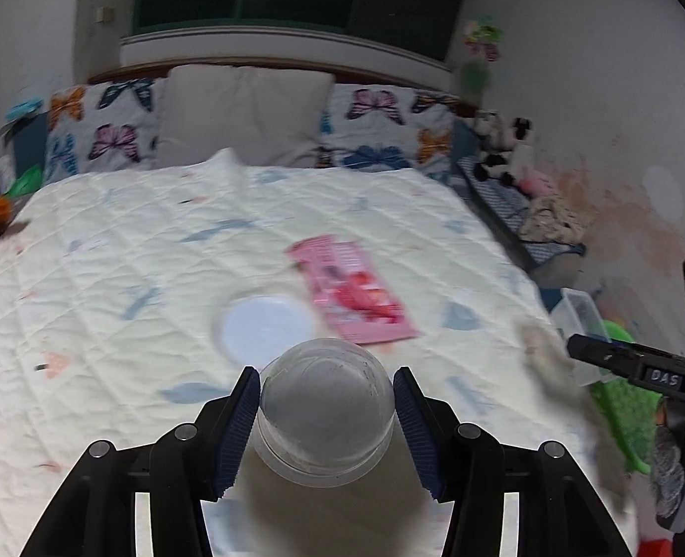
Prompt: Looking at this photo, would you say the surface at (281, 123) is nearer to the camera than the surface at (203, 281)?
Response: No

Prompt: Looking at this photo, would you say the surface at (242, 408) is nearer to the camera than the surface at (129, 188)?
Response: Yes

Prompt: Looking at this photo, would you say the surface at (239, 291) is nearer to the camera than the surface at (261, 236)?
Response: Yes

